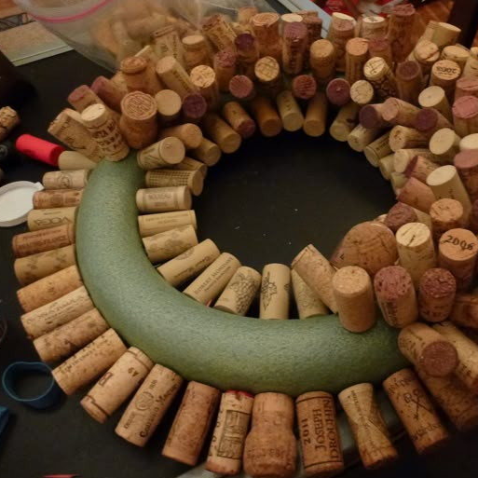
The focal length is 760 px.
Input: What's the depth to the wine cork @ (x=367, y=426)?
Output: 37.5 centimetres
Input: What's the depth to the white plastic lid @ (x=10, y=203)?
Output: 51.4 centimetres
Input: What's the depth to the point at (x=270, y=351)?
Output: 38.5 centimetres
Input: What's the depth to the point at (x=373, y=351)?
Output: 38.4 centimetres
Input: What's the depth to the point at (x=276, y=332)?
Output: 39.2 centimetres
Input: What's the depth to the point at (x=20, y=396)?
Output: 43.1 centimetres
